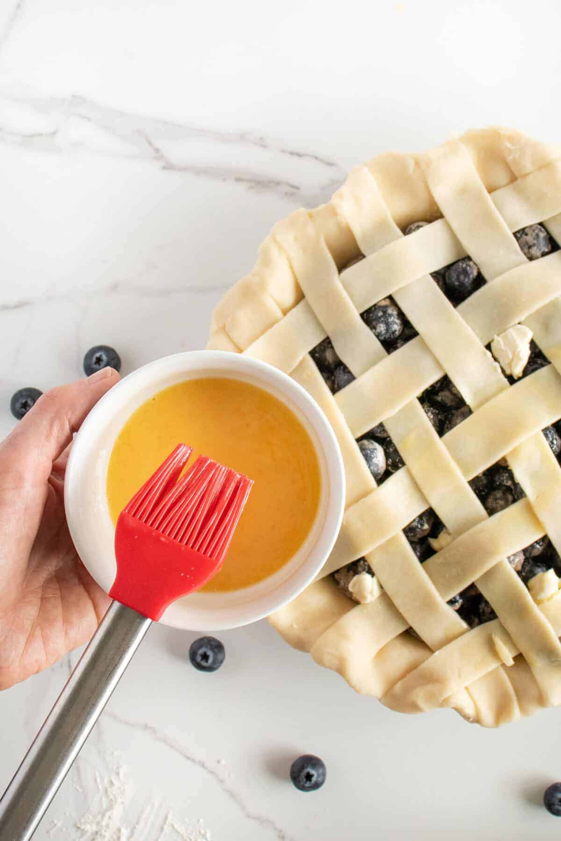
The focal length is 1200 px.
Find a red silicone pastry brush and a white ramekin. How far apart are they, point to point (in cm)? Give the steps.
Red silicone pastry brush: pixel (176, 531), depth ≈ 40.8 cm
White ramekin: pixel (95, 497), depth ≈ 44.2 cm
Offset across the image ≈ 3.4 cm
Depth offset = 44.2 - 40.8 = 3.4 cm
Straight-line distance = sqrt(offset across the image^2 + depth offset^2) = sqrt(3.4^2 + 3.4^2) = 4.8 cm
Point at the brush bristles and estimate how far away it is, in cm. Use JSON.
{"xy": [193, 503], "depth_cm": 41.4}
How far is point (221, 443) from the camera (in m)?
0.452
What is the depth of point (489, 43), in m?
0.558
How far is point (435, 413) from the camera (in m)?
0.481
